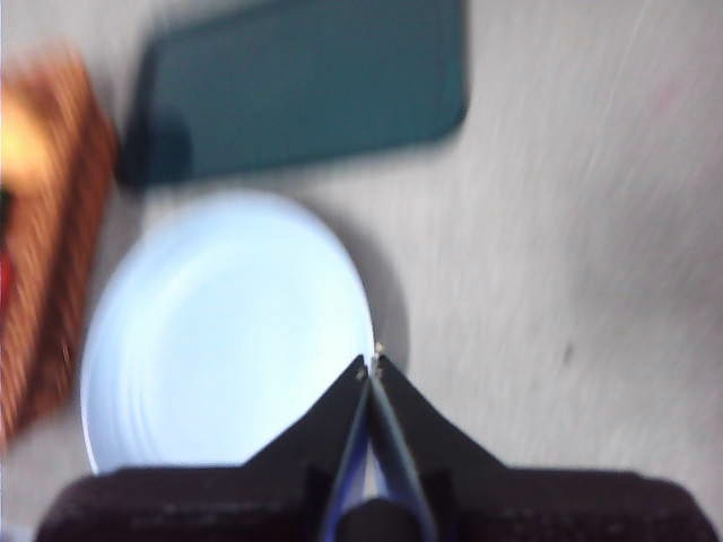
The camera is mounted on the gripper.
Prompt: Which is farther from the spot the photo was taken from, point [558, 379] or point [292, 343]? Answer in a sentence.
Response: Of point [558, 379] and point [292, 343], the camera is farther from point [292, 343].

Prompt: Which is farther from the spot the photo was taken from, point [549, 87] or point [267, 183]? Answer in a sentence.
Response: Of point [549, 87] and point [267, 183], the camera is farther from point [267, 183].

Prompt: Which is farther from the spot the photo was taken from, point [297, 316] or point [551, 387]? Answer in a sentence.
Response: Of point [297, 316] and point [551, 387], the camera is farther from point [297, 316].

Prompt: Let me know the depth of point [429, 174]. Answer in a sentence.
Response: Point [429, 174] appears at a camera distance of 29.3 cm.

